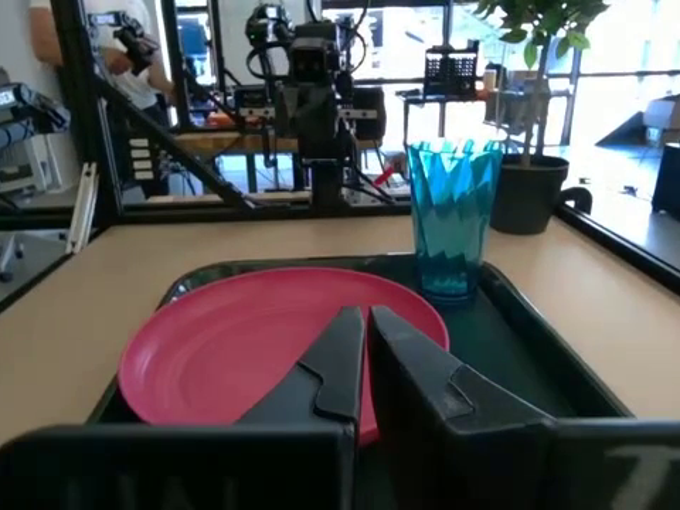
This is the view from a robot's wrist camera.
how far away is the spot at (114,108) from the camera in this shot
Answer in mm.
Roughly 718 millimetres
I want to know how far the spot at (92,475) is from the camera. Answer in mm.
Roughly 34 millimetres
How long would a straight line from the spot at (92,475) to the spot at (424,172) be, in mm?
Roughly 425 millimetres
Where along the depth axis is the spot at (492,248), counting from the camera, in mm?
Roughly 642 millimetres
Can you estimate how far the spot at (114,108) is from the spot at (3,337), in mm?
Roughly 418 millimetres
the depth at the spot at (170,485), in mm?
Roughly 34 millimetres
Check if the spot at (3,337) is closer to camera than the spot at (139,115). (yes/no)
Yes
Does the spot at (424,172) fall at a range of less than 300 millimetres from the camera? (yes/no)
No
